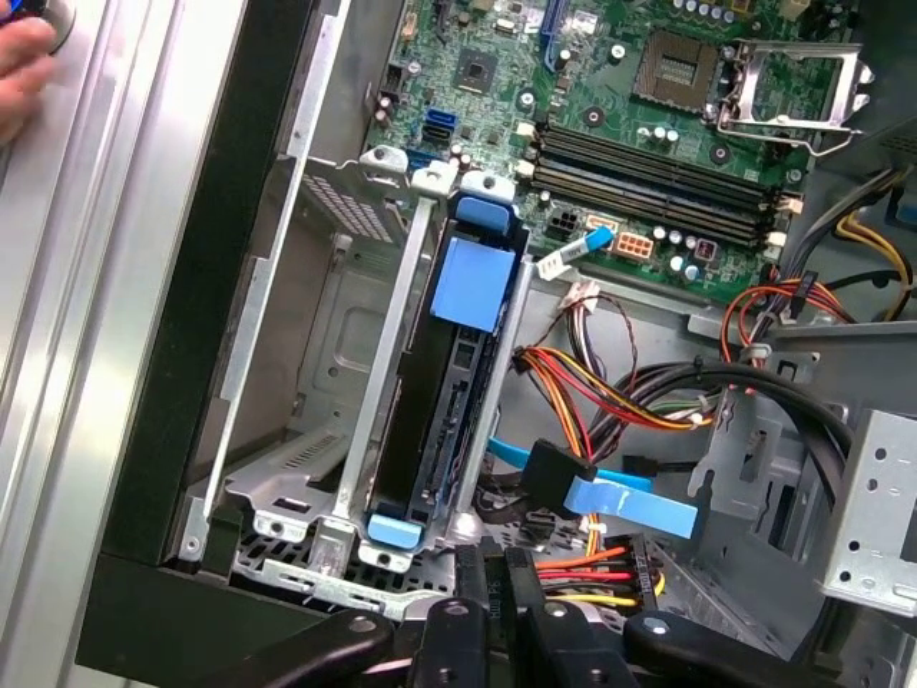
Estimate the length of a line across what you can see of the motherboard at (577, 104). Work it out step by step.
True size ≈ 24.4 cm
Opposite edges: (390, 60), (808, 160)
Apparent size = sqrt((808 - 390)^2 + (160 - 60)^2) = 430 px
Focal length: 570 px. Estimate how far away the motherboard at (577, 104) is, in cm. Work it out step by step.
Distance from the camera = focal length * true size / apparent size = 570 * 24.4 / 430 = 32.3 cm
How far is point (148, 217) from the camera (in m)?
0.340
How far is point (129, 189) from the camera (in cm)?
34.0
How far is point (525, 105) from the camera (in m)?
0.319
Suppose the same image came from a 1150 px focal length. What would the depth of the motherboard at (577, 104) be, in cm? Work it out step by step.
Distance from the camera = focal length * true size / apparent size = 1150 * 24.4 / 430 = 65.3 cm
